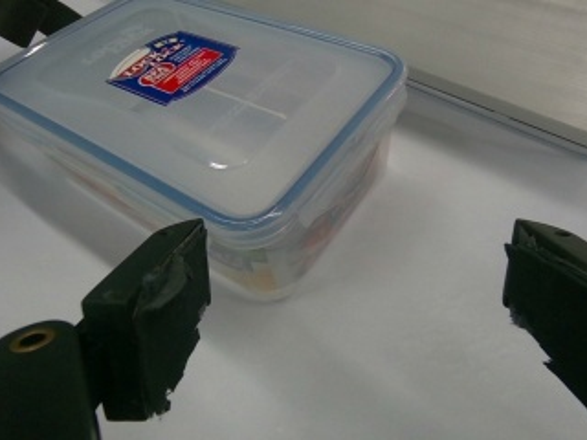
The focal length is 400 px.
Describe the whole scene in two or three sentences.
A rectangular, see-through plastic container with a blue-rimmed lid and a blue, red and white label rests on a white surface. Two dark gripper fingers with worn, ragged inner faces reach in from the left and right. A pale, flat-sided object or panel runs along the upper right.

Which has more distance from the camera: point (158,308) or point (437,398)?
point (437,398)

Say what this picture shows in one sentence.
A clear plastic food container with a blue-edged lid sits on a white surface in front of a dark gripper.

depth of the container located at (199,145)
about 0.160 m

Could you estimate how far point (134,132) is from the camera?
about 0.169 m

Relative to the camera, is the point located at (575,83) nearer than point (134,385)?
no

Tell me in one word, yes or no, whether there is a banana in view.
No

